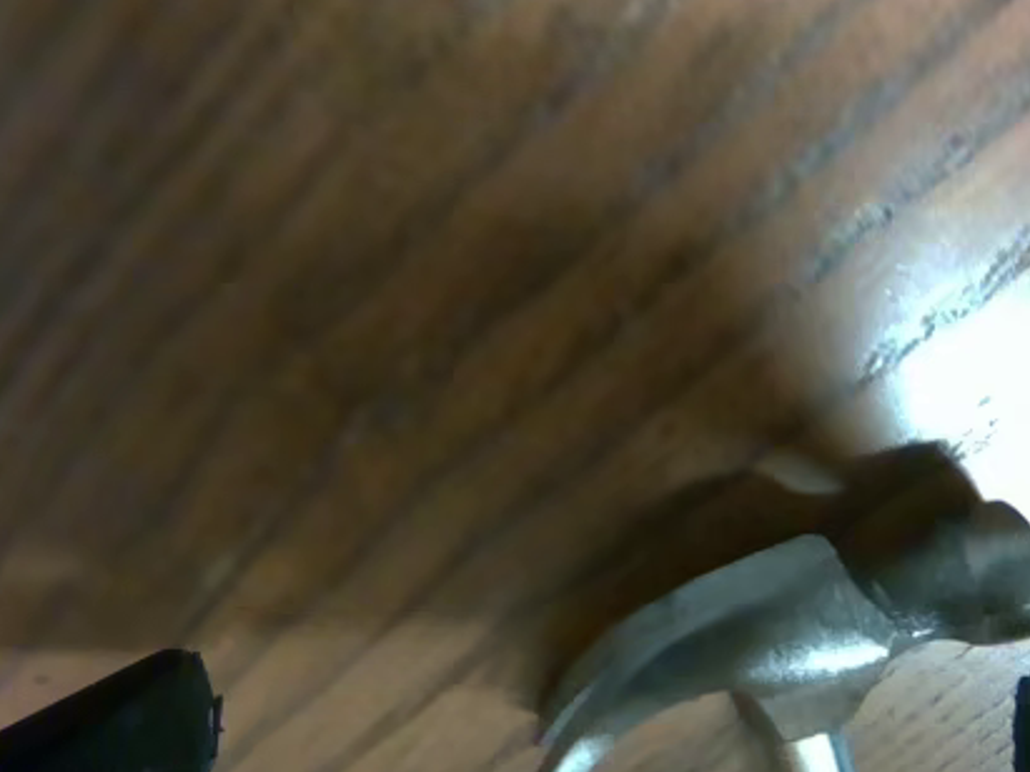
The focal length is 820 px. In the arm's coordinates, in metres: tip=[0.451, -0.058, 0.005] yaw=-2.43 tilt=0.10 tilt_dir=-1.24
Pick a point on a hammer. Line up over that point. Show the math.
Hammer: pixel (783, 630)
Going straight down, the gripper lands at: (609, 654)
Gap right in the picture: about 0.021 m
Gap up in the picture: about 0.007 m
Picture right, in the arm's axes = (cos(yaw), sin(yaw)) = (cos(-2.43), sin(-2.43)) = (-0.757, -0.653)
Picture up, in the arm's axes = (-sin(yaw), cos(yaw)) = (0.653, -0.757)
Move = gap right * picture right + gap up * picture up = 0.021 * (-0.757, -0.653) + 0.007 * (0.653, -0.757) = (-0.011, -0.019) m
New position = tip + move = (0.451, -0.058) + (-0.011, -0.019) = (0.440, -0.077) m
Length of the move = sqrt((-0.011)^2 + (-0.019)^2) = 0.022 m
Already lined up (within 0.02 m)? 0.022 >= 0.02, so no
